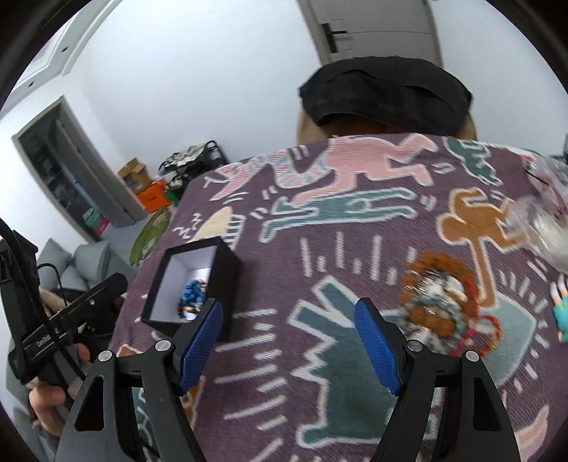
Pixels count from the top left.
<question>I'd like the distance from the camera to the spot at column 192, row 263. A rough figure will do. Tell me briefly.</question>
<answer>That's 306mm.</answer>
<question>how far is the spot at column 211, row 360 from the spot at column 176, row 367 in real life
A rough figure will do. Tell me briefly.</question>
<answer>It comes to 187mm.</answer>
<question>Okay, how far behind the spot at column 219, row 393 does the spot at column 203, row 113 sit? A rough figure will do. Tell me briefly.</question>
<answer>Approximately 1282mm.</answer>
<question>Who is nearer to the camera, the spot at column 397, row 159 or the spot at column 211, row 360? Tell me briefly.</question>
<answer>Looks like the spot at column 211, row 360.</answer>
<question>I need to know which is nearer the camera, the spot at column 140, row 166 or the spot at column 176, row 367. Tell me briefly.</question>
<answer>That's the spot at column 176, row 367.</answer>
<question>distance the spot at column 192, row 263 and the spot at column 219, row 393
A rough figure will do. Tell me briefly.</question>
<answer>Around 190mm.</answer>
